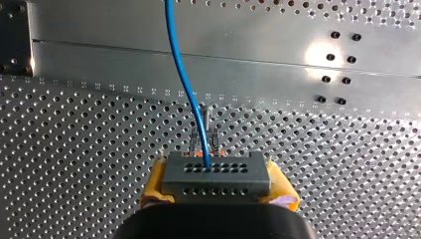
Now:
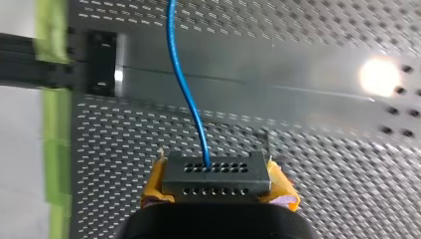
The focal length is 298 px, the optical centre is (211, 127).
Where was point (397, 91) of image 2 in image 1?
[326, 56]
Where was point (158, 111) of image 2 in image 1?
[83, 89]
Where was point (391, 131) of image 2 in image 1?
[322, 97]
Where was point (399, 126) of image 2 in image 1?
[329, 91]
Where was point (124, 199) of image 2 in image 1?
[55, 190]
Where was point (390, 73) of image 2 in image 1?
[318, 38]
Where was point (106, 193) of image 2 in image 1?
[34, 185]
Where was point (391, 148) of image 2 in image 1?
[323, 114]
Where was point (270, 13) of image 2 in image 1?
out of view
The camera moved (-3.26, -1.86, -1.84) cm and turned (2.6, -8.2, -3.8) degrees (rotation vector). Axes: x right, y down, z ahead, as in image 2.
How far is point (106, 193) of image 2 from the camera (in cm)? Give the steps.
Match in image 1: (34, 185)
Lens distortion: small
Corrected for the turn = (34, 185) rotated by (-2.6, 8.2, 3.8) degrees = (83, 185)
Parallax in x = 83 − 106 = -23 px
Pixels from centre = 83 − 211 = -128 px
Depth = (focal length × move right − pixels from centre × move ahead) / parallax = (298 × (-3.26) − (-128) × (-1.84)) / (-23) = (-971.48 − 235.52) / (-23) = -1207 / (-23) = 52.5 cm
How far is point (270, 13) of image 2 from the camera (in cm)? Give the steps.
Match in image 1: out of view, so can't triangulate
Depth by eye ≈ 42.0 cm
